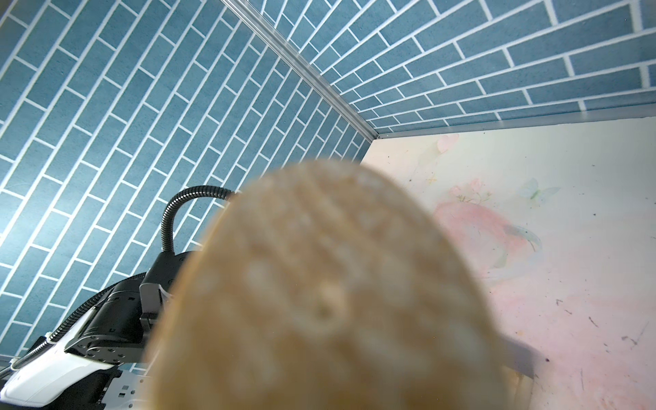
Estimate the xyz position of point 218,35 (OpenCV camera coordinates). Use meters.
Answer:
(-0.309, -0.455, 0.631)

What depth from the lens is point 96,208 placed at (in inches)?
23.43

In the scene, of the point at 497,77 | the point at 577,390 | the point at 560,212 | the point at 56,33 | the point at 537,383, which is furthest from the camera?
the point at 56,33

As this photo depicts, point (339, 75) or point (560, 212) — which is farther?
point (339, 75)

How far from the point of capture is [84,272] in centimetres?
60.9

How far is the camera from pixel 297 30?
607 millimetres

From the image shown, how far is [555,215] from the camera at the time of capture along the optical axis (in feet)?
1.04

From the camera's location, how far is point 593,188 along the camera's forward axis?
11.79 inches

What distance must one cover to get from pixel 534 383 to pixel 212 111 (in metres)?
0.83

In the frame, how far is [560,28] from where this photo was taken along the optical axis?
294 millimetres

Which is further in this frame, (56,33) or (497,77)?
(56,33)

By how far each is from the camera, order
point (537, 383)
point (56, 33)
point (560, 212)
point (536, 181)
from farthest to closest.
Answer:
point (56, 33) → point (536, 181) → point (560, 212) → point (537, 383)

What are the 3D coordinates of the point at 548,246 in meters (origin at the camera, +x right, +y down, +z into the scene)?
(0.290, 0.042, 0.307)

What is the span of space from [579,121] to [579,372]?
33.9 cm

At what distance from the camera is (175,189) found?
0.66 m

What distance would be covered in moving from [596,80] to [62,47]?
1.01 meters

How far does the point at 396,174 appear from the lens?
628 mm

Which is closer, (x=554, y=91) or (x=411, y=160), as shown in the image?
(x=554, y=91)

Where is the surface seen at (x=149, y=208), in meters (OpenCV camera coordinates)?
(-0.509, -0.011, 0.642)

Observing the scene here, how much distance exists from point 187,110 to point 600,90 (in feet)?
2.77

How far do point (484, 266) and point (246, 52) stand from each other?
766 mm

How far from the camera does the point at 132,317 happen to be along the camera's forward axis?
0.815 ft

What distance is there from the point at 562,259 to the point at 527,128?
22.8 centimetres
